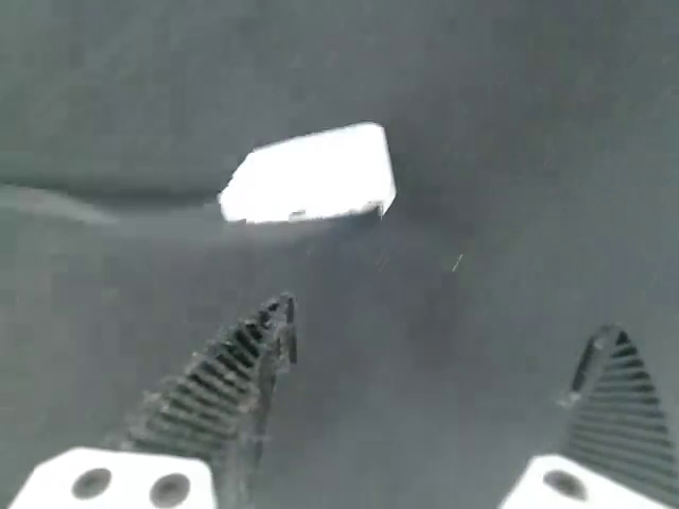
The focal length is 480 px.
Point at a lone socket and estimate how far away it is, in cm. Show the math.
Position in the image: (308, 175)
Edge pixels: (231, 178), (392, 167)
Size in pixels = sqrt((392 - 231)^2 + (178 - 167)^2) = 161 px
Physical size: about 6.1 cm
Distance from the camera = focal length * physical size / size in pixels = 480 * 6.1 / 161 = 18.2 cm
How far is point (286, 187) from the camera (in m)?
0.178
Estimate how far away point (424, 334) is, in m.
0.213
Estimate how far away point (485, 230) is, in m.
0.204
